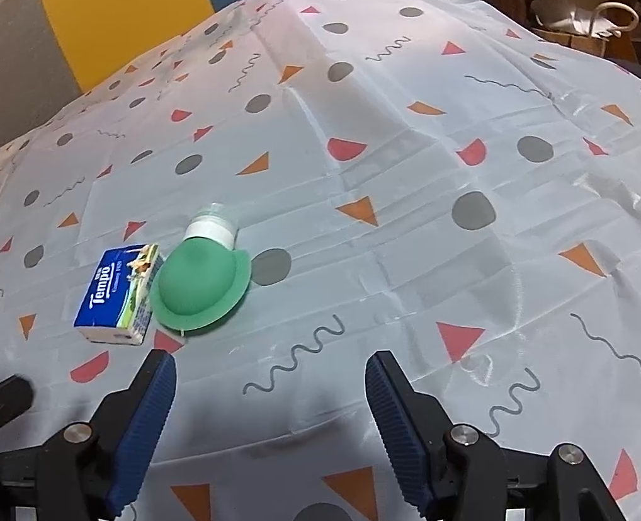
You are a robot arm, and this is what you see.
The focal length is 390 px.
Q: Estimate the distance between the camera and the pack at x=121, y=295.
A: 0.243 m.
Q: Please determine whether pixel x=541, y=334 is closer to the camera than pixel x=486, y=145.
A: Yes.
Q: From where this photo was taken, how far away is pixel x=516, y=352?
A: Roughly 0.187 m from the viewpoint.
Q: Please compare pixel x=539, y=43 and pixel x=303, y=470 and say which is nearer to the camera.
A: Pixel x=303, y=470 is closer.
